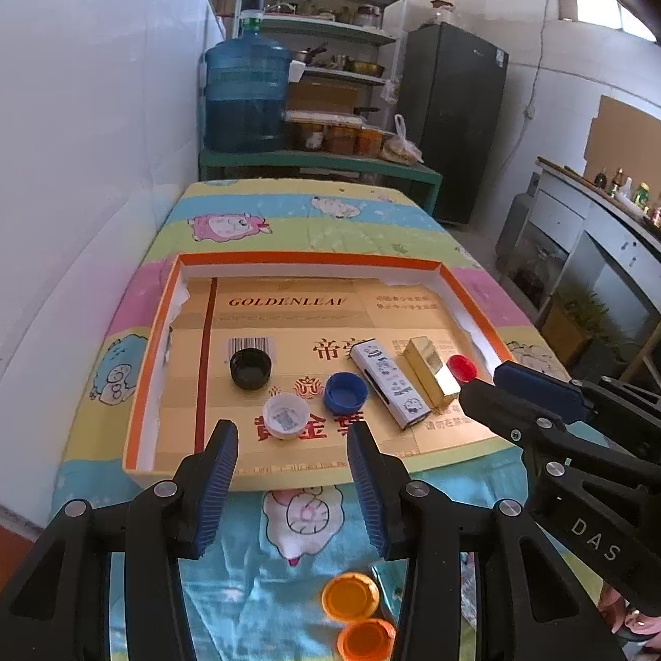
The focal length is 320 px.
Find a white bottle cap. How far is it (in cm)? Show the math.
Location: (286, 416)
Edges: (261, 416), (309, 416)
Span in the image = 309 - 261 = 48 px
Actual span ~ 3.1 cm
Depth = focal length * actual span / span in the image = 320 * 3.1 / 48 = 20.7 cm
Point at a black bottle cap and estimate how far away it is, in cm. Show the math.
Location: (251, 368)
Edges: (229, 369), (271, 369)
Span in the image = 271 - 229 = 42 px
Actual span ~ 3.0 cm
Depth = focal length * actual span / span in the image = 320 * 3.0 / 42 = 22.9 cm
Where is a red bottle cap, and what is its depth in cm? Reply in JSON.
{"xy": [462, 366], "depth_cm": 25.0}
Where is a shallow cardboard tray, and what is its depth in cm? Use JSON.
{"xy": [150, 365], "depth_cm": 20.7}
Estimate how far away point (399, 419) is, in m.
0.213
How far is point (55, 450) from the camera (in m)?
0.166
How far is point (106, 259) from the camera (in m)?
0.269
